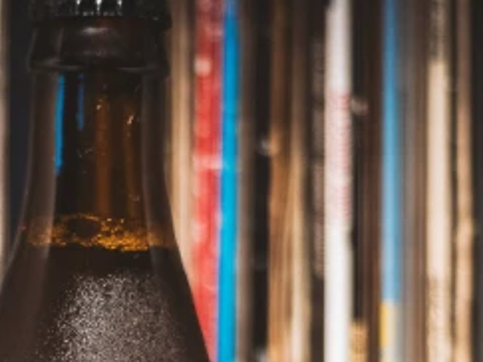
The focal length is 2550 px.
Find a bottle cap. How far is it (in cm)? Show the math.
Location: (100, 2)
Edge pixels: (30, 2), (167, 4)
Size in the image = √((167 - 30)² + (4 - 2)²) = 137 px
Actual size ≈ 2.8 cm
Depth = focal length × actual size / size in the image = 2550 × 2.8 / 137 = 52.1 cm
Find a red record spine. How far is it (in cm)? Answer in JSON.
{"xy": [207, 82], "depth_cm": 57.0}
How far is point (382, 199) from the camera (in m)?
0.575
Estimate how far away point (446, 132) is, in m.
0.575
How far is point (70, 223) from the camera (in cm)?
53.4
